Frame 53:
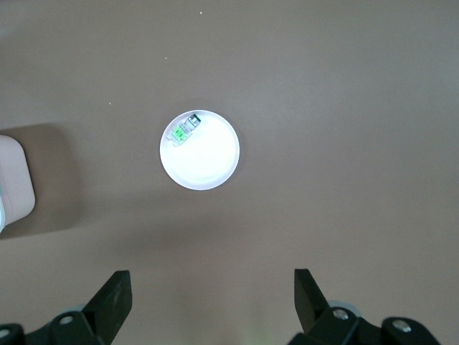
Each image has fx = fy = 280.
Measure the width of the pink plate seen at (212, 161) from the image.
7.4 inches
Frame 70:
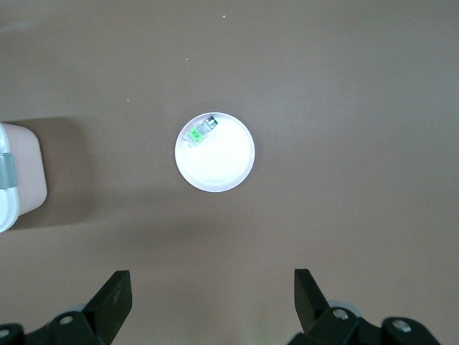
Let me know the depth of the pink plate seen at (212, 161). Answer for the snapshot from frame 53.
26.0 inches
